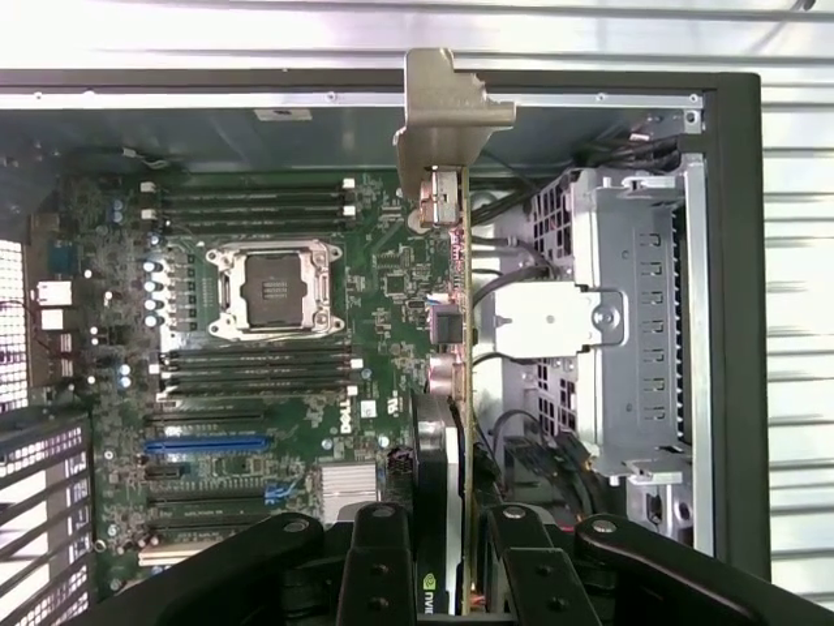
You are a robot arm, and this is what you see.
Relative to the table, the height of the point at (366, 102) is 15.9 centimetres.
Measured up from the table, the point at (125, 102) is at 16.0 centimetres.
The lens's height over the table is 40.7 centimetres.
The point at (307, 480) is 0.0 centimetres above the table.
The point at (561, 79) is 16.0 centimetres above the table.
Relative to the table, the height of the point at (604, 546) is 31.4 centimetres.
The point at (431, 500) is 27.8 centimetres above the table.
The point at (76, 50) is 0.0 centimetres above the table.
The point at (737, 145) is 15.6 centimetres above the table.
